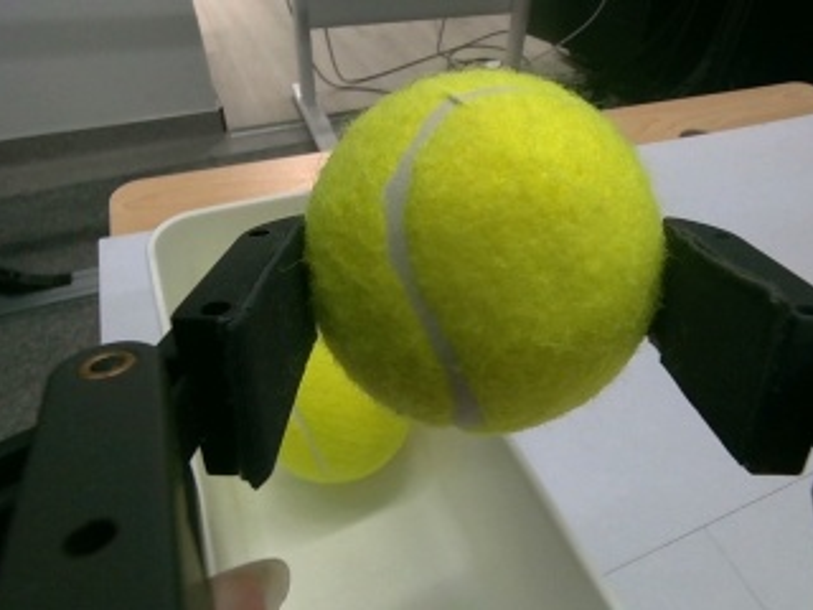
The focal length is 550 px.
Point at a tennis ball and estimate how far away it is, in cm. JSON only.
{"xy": [486, 235], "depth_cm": 7.0}
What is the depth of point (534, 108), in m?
0.075
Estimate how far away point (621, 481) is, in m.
0.266
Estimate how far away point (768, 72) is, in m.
1.434
